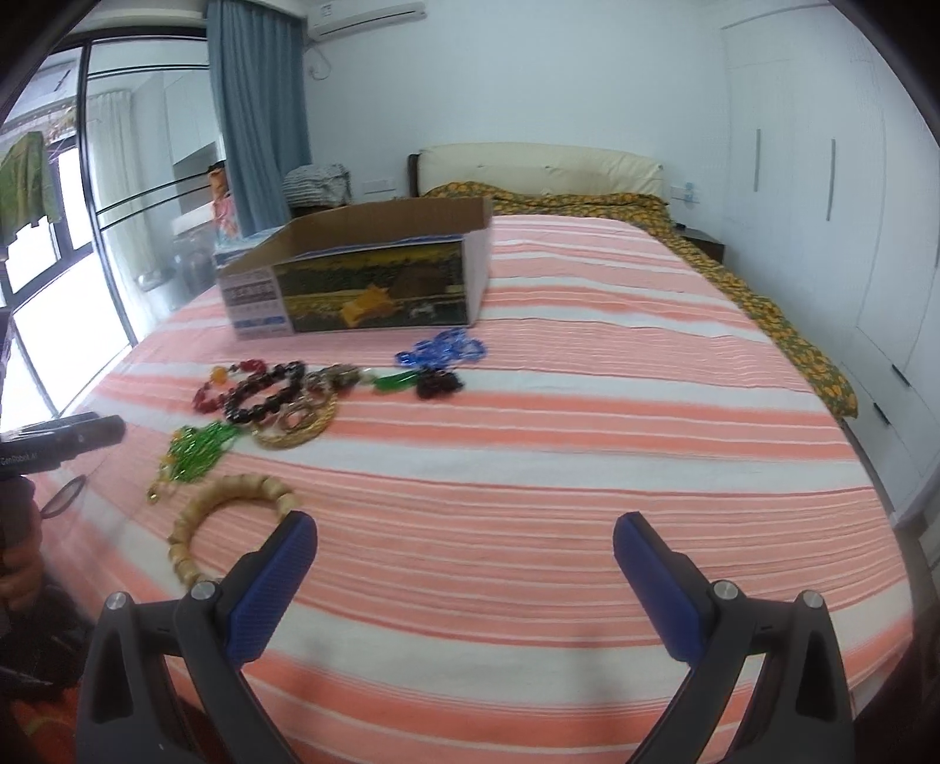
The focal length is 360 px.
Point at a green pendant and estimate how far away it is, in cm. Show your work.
Position in the image: (406, 380)
Opposite edges: (373, 387), (418, 378)
Span in the image = sqrt((418 - 373)^2 + (387 - 378)^2) = 46 px
Actual span ≈ 3.3 cm
Depth = focal length * actual span / span in the image = 360 * 3.3 / 46 = 25.8 cm
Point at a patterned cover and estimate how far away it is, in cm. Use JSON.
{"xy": [644, 210], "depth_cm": 182.9}
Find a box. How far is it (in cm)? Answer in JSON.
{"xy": [396, 264], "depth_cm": 28.7}
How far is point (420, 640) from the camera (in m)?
0.123
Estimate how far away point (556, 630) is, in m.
0.122
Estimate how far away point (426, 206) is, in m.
0.420
